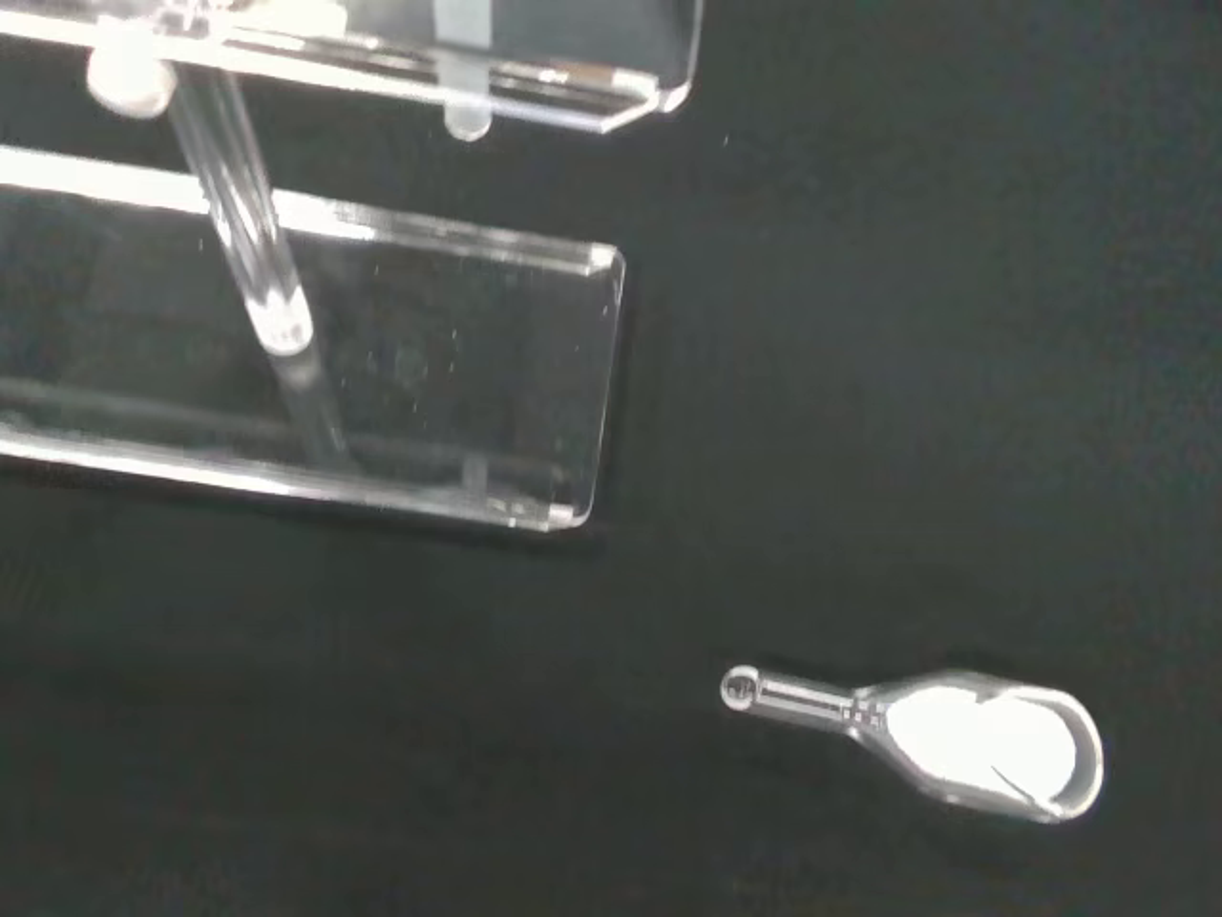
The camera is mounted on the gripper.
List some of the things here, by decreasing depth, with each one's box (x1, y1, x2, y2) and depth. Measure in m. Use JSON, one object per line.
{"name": "clear acrylic stand", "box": [0, 0, 701, 531], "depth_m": 0.363}
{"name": "clear glass tube", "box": [170, 67, 313, 357], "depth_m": 0.257}
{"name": "clear glass tube", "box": [433, 0, 493, 141], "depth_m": 0.188}

